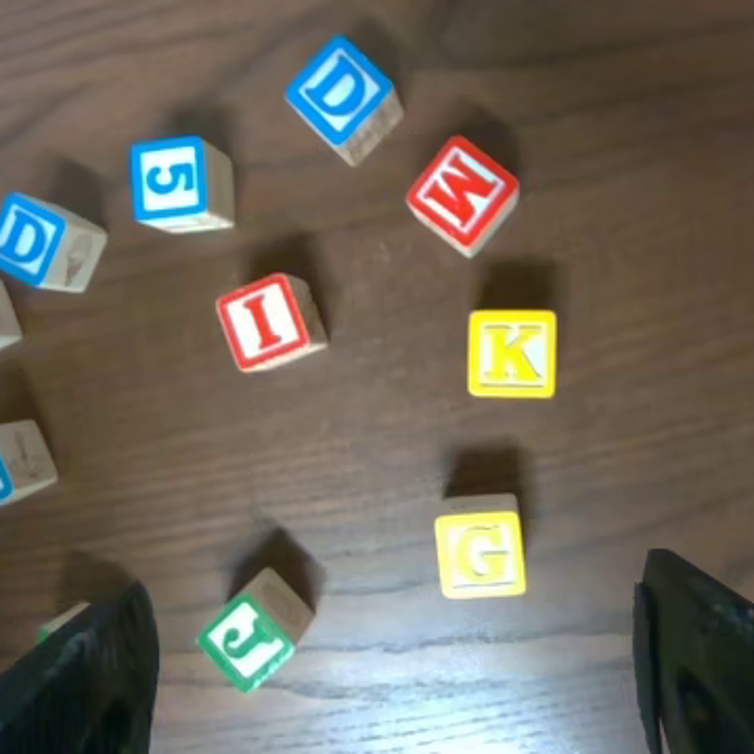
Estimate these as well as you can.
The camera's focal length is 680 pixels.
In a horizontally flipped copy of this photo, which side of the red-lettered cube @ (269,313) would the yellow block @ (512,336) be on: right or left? left
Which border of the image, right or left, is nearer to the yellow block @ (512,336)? right
